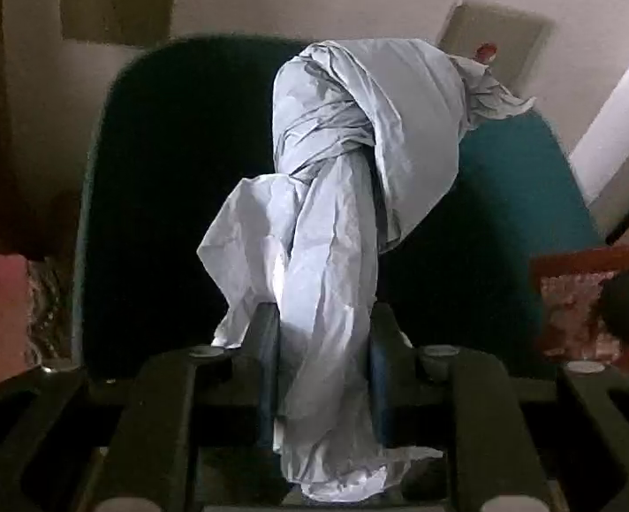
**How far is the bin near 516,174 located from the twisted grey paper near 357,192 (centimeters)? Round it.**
22 cm

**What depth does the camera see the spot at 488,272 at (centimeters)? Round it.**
36 cm

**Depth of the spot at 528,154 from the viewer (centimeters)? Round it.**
33 cm

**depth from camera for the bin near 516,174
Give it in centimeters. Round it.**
34 cm

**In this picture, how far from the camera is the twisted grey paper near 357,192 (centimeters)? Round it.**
14 cm

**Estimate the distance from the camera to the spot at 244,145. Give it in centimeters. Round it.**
34 cm

